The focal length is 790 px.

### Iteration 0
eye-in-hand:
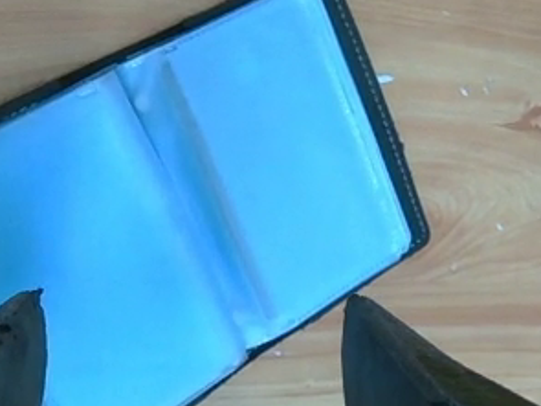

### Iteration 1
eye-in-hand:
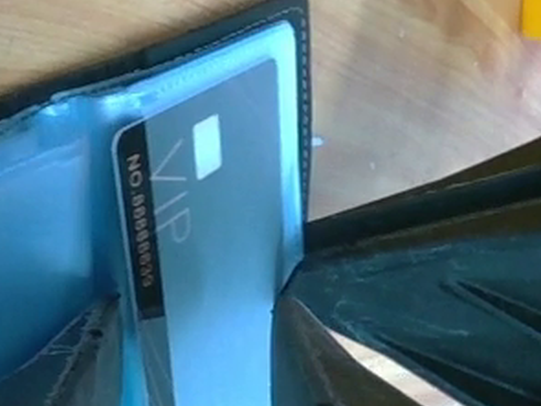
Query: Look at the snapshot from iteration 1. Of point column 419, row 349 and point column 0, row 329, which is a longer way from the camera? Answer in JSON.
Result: {"estimate": "point column 419, row 349"}

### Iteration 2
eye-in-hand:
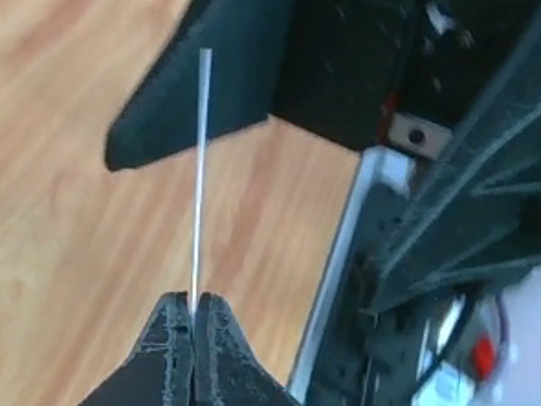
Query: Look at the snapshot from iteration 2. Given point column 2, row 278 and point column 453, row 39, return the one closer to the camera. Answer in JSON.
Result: {"estimate": "point column 453, row 39"}

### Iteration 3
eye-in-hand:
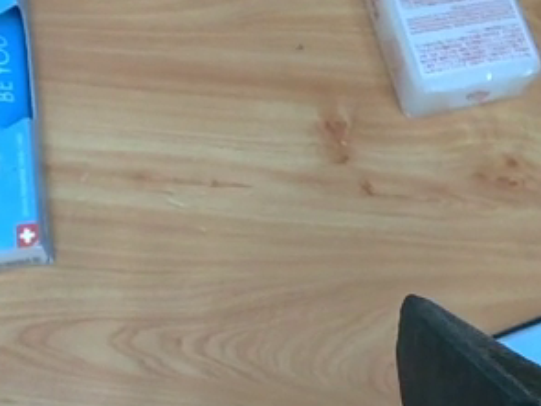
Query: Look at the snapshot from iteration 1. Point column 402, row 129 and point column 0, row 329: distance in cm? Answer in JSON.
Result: {"estimate_cm": 16.9}
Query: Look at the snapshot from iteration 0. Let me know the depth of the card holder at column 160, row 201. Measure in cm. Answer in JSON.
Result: {"estimate_cm": 22.6}
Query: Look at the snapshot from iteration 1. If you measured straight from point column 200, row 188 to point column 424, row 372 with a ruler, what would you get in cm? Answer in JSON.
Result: {"estimate_cm": 7.2}
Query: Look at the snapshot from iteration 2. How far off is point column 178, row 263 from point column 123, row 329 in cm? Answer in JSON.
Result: {"estimate_cm": 6.4}
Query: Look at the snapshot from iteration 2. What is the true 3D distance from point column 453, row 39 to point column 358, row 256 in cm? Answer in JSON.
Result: {"estimate_cm": 34.2}
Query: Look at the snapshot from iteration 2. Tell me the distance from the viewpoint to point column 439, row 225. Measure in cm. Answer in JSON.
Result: {"estimate_cm": 18.4}
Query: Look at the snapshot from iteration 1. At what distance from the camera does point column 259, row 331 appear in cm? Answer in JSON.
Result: {"estimate_cm": 18.1}
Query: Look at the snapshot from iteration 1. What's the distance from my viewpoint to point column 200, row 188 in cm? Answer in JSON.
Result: {"estimate_cm": 15.1}
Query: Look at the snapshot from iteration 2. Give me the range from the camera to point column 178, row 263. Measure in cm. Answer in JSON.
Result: {"estimate_cm": 49.5}
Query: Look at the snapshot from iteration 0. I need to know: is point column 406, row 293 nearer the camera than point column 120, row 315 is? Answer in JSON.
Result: {"estimate": false}
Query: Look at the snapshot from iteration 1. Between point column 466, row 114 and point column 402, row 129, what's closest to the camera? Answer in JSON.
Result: {"estimate": "point column 402, row 129"}
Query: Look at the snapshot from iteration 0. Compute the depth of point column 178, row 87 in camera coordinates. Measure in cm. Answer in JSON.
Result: {"estimate_cm": 22.7}
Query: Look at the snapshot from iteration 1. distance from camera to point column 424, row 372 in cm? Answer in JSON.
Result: {"estimate_cm": 18.5}
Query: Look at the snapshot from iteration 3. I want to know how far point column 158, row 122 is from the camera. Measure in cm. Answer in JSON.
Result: {"estimate_cm": 40.4}
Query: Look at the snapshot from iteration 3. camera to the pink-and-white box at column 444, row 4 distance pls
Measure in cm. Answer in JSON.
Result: {"estimate_cm": 41.4}
